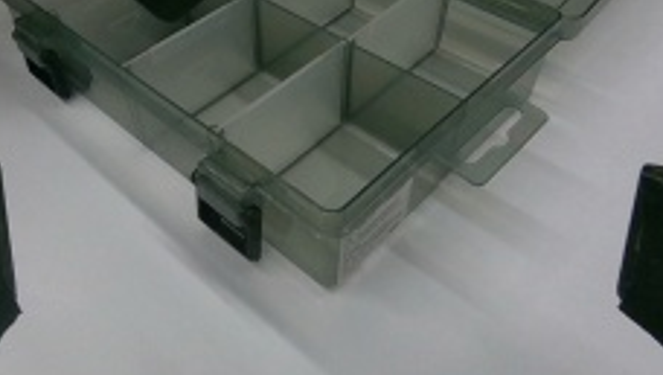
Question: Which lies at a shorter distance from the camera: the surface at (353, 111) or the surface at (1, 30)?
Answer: Of the surface at (353, 111) and the surface at (1, 30), the camera is closer to the surface at (353, 111).

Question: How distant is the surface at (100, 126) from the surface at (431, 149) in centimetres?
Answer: The surface at (431, 149) and the surface at (100, 126) sit about 13.6 centimetres from each other.

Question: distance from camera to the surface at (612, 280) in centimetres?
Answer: The z-distance from the camera to the surface at (612, 280) is 21.3 centimetres.

